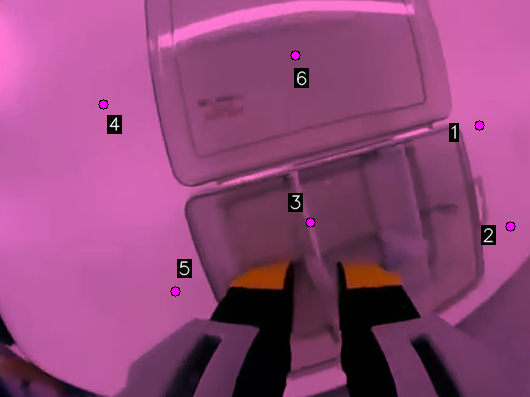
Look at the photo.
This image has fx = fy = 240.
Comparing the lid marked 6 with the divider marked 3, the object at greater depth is the divider.
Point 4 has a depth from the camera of 154 mm.
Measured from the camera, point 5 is 162 mm away.
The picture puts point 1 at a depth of 154 mm.
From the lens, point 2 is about 161 mm away.
